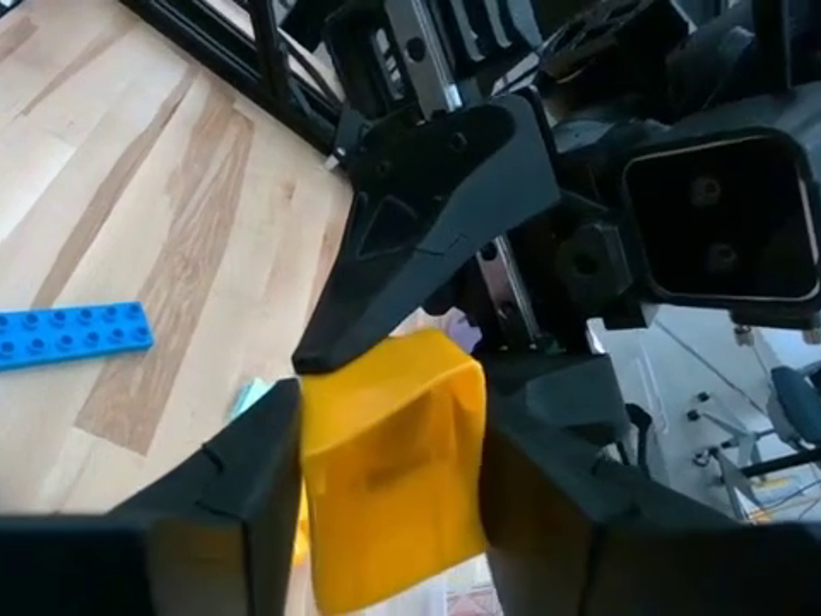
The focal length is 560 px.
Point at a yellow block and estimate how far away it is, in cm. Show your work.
Location: (394, 409)
Edges: (303, 471), (478, 471)
Span in pixels = 478 - 303 = 175 px
Real span ≈ 2.8 cm
Distance from the camera = focal length × real span / span in pixels = 560 × 2.8 / 175 = 9.0 cm
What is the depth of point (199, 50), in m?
0.561
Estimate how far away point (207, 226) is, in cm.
46.2
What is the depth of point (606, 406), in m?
0.158
